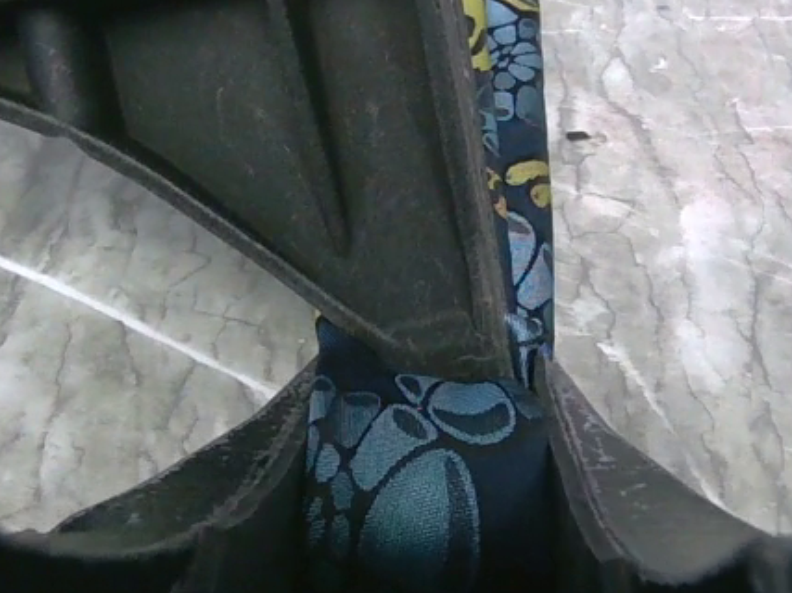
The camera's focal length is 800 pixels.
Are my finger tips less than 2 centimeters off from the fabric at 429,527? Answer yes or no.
No

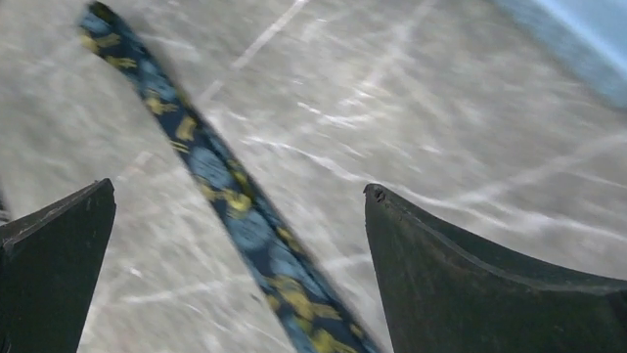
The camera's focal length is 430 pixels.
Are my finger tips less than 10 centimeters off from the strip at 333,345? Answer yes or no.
No

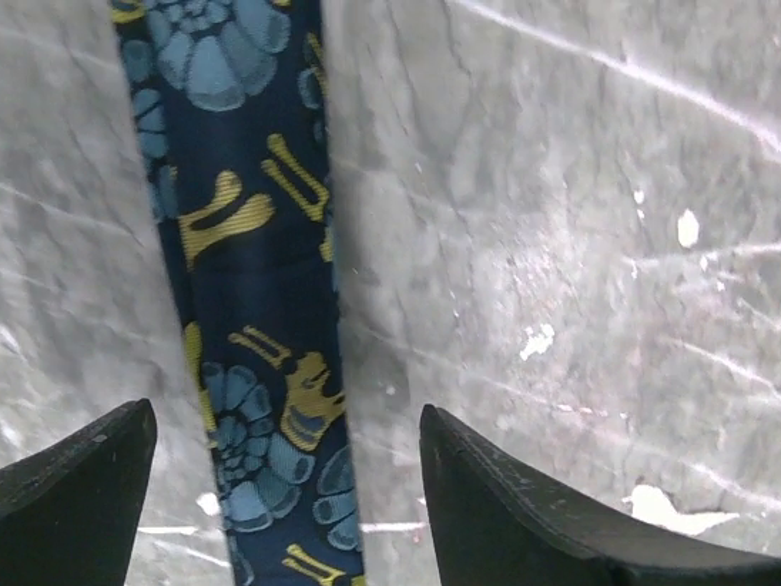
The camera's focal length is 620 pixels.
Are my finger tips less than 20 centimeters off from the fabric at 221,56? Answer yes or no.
Yes

